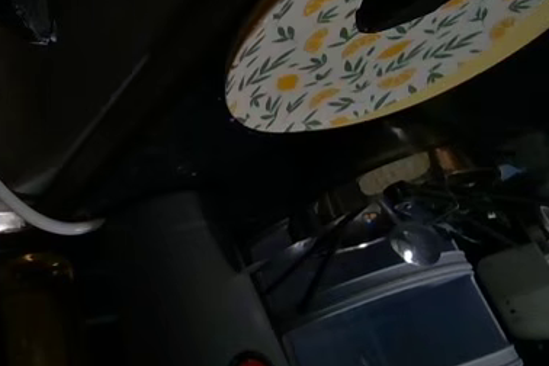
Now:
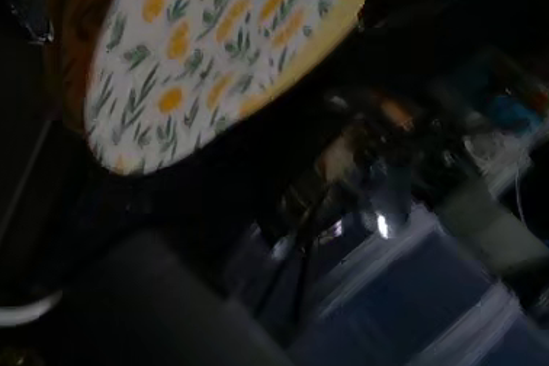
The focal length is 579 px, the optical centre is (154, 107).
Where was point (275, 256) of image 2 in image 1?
[294, 251]
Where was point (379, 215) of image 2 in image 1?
[408, 248]
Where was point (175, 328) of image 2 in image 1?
[185, 282]
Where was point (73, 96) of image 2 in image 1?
moved
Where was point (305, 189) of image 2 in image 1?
[338, 202]
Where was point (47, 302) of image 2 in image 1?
[88, 225]
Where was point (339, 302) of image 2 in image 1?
[348, 311]
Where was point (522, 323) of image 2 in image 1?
out of view
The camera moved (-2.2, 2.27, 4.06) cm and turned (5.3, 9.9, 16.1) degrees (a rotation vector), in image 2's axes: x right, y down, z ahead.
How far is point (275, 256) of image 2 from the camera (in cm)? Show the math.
Match in image 1: (294, 251)
Lens distortion: small
Without the rotation = (294, 251) rotated by (-5.3, -9.9, -16.1) degrees = (236, 272)
Disparity in x = 236 - 275 = -39 px
Pixels from centre = 236 - 154 = 82 px
Depth = (focal length * move right - pixels from centre * move ahead) / disparity = (579 * (-2.2) - 82 * 4.06) / (-39) = (-1273.8 - 332.92) / (-39) = -1606.72 / (-39) = 41.2 cm
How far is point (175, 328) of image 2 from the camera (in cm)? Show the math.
Match in image 1: (185, 282)
Lens distortion: small
Without the rotation = (185, 282) rotated by (-5.3, -9.9, -16.1) degrees = (142, 339)
Disparity in x = 142 - 175 = -33 px
Pixels from centre = 142 - 154 = -12 px
Depth = (focal length * move right - pixels from centre * move ahead) / disparity = (579 * (-2.2) - (-12) * 4.06) / (-33) = (-1273.8 - (-48.72)) / (-33) = -1225.08 / (-33) = 37.1 cm
